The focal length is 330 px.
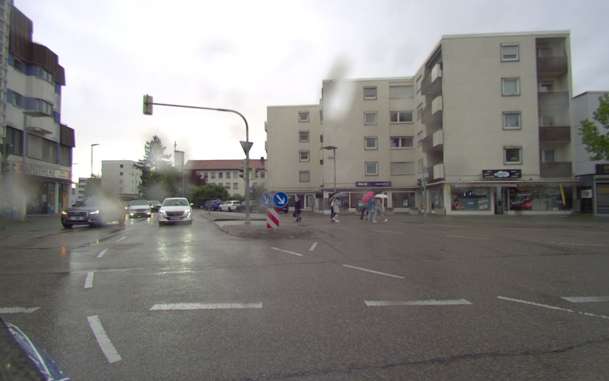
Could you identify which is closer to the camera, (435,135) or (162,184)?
(435,135)

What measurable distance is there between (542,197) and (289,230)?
24269mm

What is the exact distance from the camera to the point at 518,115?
2763cm

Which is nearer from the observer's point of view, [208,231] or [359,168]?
[208,231]

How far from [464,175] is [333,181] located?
13677 millimetres

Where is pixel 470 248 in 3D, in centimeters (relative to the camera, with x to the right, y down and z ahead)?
(441, 151, 888)

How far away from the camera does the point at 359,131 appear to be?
36502 millimetres

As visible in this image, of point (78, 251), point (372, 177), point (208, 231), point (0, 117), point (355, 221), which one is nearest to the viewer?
point (78, 251)

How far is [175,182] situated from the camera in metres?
69.3

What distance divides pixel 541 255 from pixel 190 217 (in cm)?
1568

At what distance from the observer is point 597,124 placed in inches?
845

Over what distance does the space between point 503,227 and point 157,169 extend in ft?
217

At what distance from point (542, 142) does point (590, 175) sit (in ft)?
13.4

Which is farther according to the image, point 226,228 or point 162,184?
point 162,184

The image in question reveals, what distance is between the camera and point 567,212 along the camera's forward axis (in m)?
24.6

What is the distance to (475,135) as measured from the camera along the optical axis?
27.0 metres

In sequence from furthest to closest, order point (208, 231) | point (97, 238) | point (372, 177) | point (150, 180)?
point (150, 180) > point (372, 177) > point (208, 231) > point (97, 238)

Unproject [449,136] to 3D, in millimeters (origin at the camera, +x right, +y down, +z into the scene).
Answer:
(11837, -4336, 27140)

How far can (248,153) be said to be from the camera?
16.9 meters

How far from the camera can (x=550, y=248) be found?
8.94m

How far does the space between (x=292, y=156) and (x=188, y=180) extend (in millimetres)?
36237

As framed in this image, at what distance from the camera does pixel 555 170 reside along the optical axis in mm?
26518

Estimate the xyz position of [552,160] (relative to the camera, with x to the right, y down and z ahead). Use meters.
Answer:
(19.61, -2.29, 26.51)
